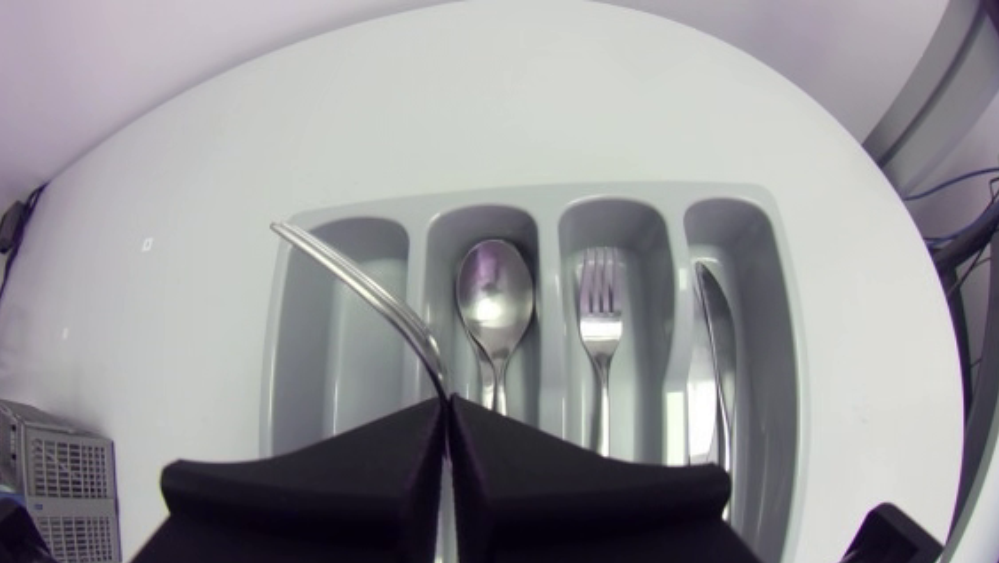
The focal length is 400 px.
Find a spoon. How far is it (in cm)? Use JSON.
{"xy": [494, 277], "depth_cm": 21.9}
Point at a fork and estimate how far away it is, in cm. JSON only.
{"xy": [600, 277], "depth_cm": 21.4}
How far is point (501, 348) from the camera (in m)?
0.225
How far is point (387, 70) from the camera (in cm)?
33.6
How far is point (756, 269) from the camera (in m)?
0.180
